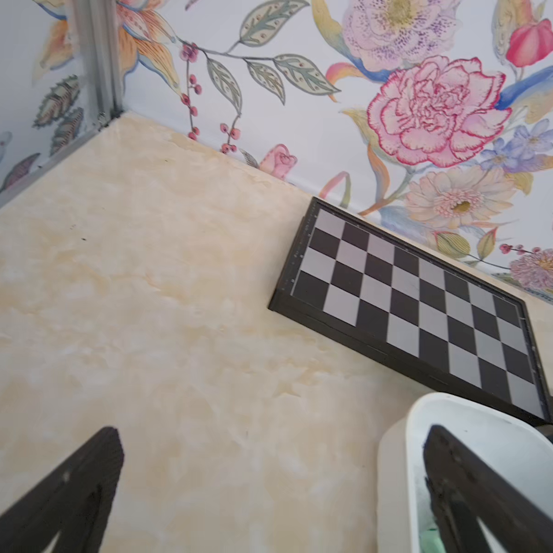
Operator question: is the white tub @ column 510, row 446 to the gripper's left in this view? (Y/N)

N

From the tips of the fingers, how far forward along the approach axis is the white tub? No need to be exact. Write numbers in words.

Twelve centimetres

